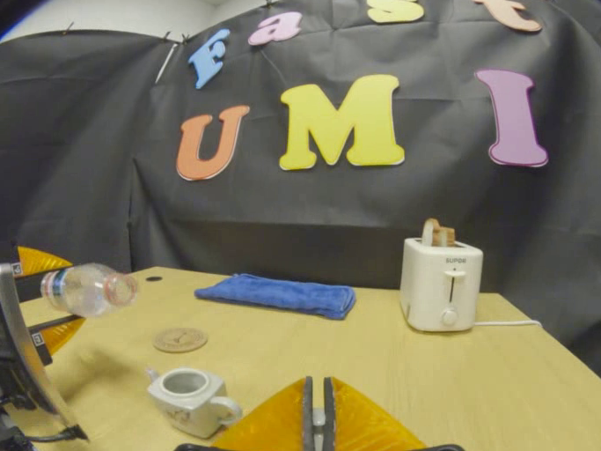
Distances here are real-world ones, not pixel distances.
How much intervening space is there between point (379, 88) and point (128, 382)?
34.88 inches

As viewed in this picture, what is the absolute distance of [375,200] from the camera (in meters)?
0.68

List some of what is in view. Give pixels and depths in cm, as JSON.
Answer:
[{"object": "wooden table", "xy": [461, 390], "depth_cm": 23.4}, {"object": "bottle", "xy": [90, 289], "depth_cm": 22.0}, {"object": "white toaster", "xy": [441, 285], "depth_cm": 40.4}, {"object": "round cork coaster", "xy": [179, 339], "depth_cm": 39.5}, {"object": "folded blue towel", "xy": [276, 293], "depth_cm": 60.3}]

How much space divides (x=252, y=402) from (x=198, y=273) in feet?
2.41

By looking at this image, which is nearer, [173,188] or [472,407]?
[472,407]

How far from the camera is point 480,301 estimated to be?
1.747 feet

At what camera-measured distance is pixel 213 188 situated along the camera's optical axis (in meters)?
0.93

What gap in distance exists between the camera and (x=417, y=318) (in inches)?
16.82

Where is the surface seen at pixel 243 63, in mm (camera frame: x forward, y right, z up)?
(938, -241, 744)

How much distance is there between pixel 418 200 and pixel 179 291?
670mm

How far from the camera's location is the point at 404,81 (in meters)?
0.63

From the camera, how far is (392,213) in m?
0.66

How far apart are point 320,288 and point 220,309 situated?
24.0 cm

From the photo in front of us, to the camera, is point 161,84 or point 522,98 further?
point 161,84

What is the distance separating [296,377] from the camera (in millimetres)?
303

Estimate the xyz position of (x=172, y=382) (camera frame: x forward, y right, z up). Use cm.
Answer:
(20.5, -12.7, -16.1)

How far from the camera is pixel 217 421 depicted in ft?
0.61

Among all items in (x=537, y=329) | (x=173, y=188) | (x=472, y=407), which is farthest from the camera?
(x=173, y=188)
